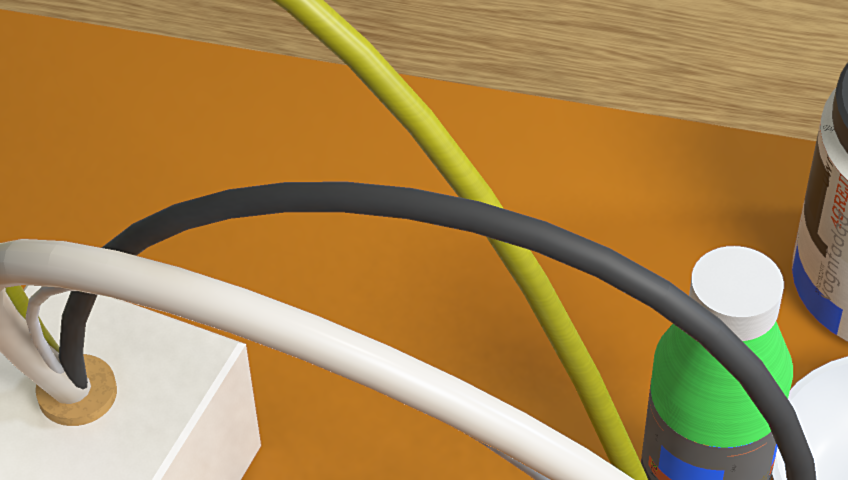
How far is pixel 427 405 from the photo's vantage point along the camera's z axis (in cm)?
55.3

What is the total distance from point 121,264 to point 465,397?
0.107 meters

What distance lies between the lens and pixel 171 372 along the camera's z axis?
708 mm

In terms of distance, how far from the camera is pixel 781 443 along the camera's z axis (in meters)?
0.542

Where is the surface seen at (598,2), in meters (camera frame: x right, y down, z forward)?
(0.168, -0.229, 1.838)

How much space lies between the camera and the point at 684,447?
66.6 cm

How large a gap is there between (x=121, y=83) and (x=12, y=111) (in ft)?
0.173

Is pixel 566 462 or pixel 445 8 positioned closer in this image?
pixel 566 462

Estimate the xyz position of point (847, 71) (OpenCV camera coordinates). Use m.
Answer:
(0.165, -0.066, 0.744)

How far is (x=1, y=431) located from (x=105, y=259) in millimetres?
168

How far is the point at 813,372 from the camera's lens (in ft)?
2.478

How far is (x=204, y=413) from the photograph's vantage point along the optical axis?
700 millimetres

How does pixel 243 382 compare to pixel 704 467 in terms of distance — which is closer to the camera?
pixel 704 467

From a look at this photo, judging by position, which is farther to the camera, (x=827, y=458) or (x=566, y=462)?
(x=827, y=458)

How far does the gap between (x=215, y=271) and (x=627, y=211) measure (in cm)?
18.4

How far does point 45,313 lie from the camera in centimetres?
72.7

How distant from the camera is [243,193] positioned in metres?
0.546
